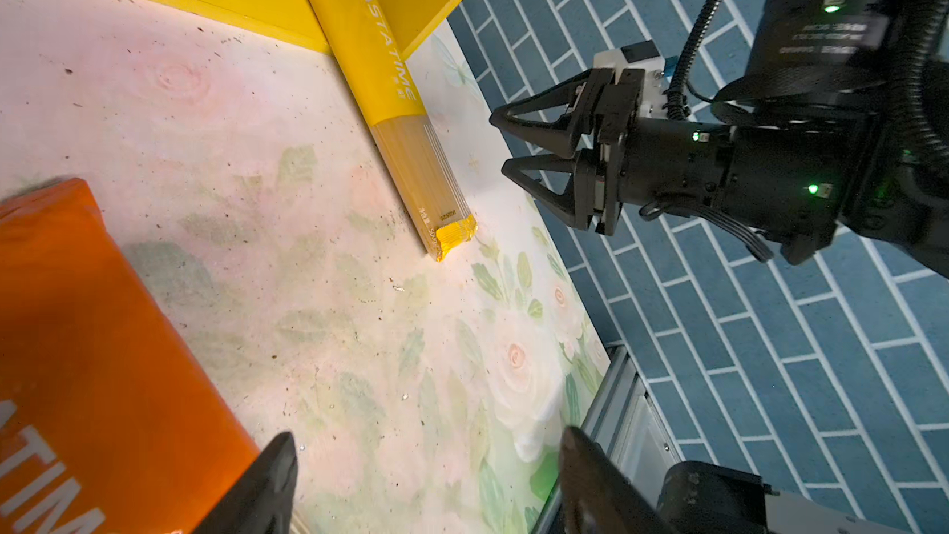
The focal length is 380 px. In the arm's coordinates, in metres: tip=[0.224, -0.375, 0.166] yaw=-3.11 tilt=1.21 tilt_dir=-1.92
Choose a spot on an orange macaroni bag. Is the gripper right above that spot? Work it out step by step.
Orange macaroni bag: at (41, 323)
Going straight down, the gripper lands at: (224, 470)
Offset right in the image ≈ -0.079 m
Offset up in the image ≈ 0.043 m
Image right, in the arm's axes = (cos(yaw), sin(yaw)) = (cos(-3.11), sin(-3.11)) = (-1.000, -0.032)
Image up, in the arm's axes = (-sin(yaw), cos(yaw)) = (0.032, -1.000)
Move = offset right × image right + offset up × image up = -0.079 × (-1.000, -0.032) + 0.043 × (0.032, -1.000) = (0.080, -0.040) m
Goal = tip + move = (0.224, -0.375) + (0.080, -0.040) = (0.304, -0.415) m
Length of the move = √(0.080² + (-0.040)²) = 0.089 m
Lined up (within 0.02 m)? 0.089 ≥ 0.02, so no
